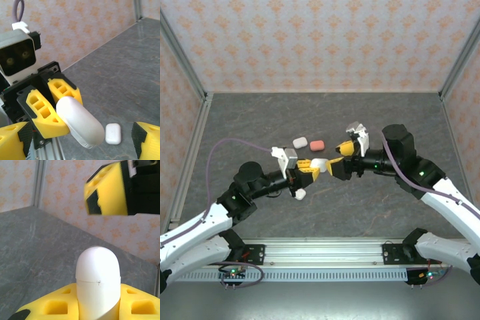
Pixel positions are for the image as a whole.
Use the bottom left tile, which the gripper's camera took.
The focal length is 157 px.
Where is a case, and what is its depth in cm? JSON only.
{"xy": [97, 275], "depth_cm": 6.7}
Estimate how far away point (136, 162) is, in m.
0.180
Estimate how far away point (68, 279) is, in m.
0.467
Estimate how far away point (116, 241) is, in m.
0.781
